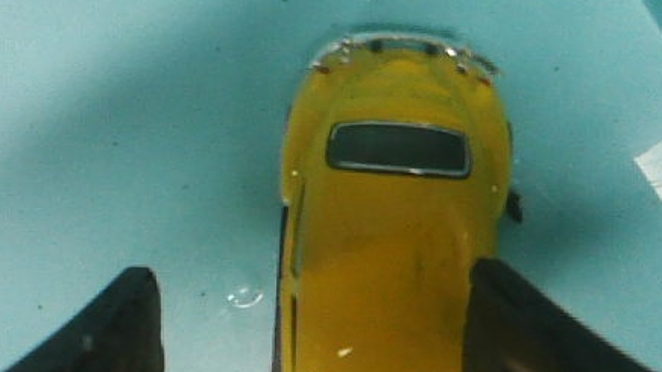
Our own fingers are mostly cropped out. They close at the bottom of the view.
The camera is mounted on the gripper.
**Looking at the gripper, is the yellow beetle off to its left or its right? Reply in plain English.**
With the gripper as reference, the yellow beetle sits to the right.

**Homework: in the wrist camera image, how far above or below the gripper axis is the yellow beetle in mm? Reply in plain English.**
In the end effector frame, the vertical misalignment between the approach axis and the yellow beetle is 24 millimeters up.

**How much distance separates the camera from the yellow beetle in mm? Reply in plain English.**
The yellow beetle is at a depth of 135 millimeters.

